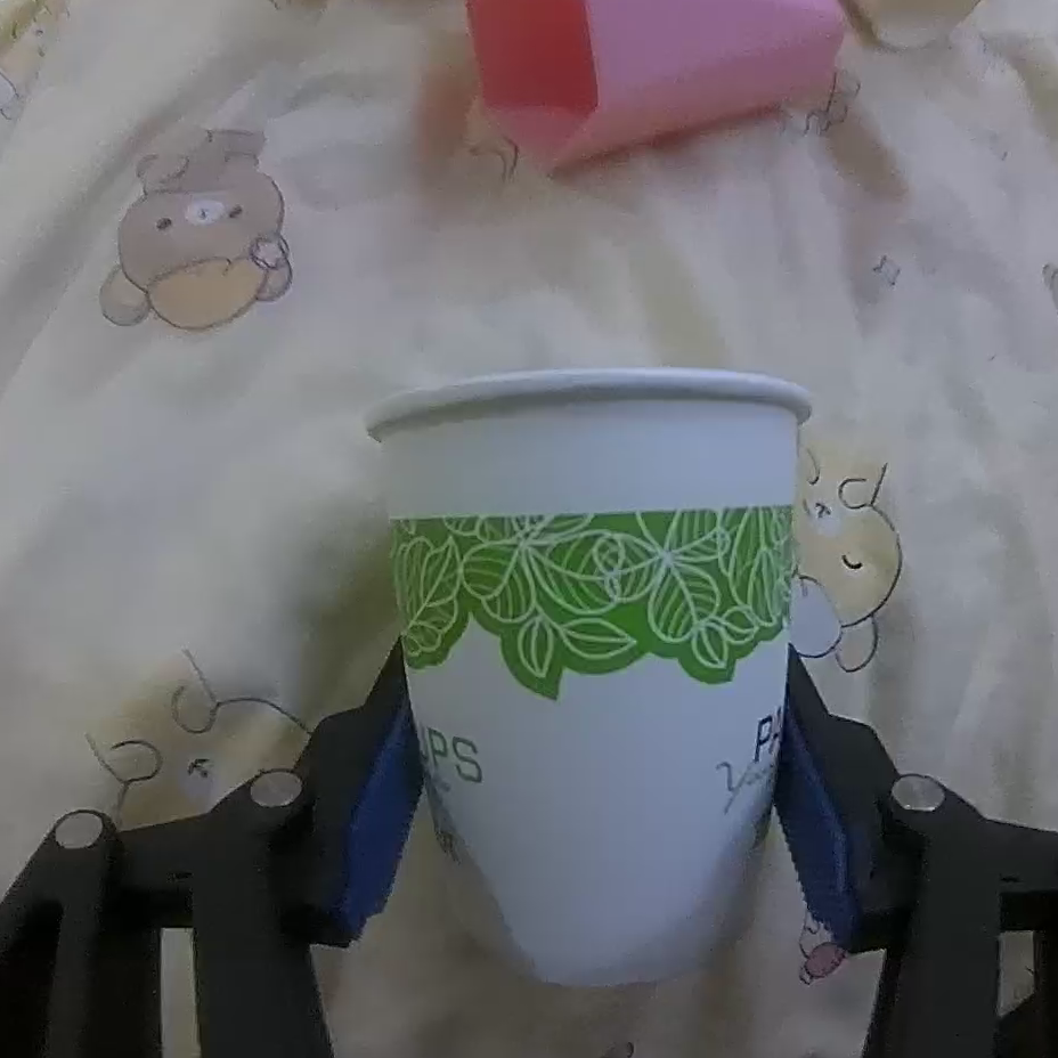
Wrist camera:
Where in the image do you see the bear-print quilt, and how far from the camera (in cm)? (19, 430), 12.8 centimetres
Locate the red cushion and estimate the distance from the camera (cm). I don't see any red cushion in this image.
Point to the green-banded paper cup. (593, 659)
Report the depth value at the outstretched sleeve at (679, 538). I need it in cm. I don't see the outstretched sleeve anywhere in the frame.
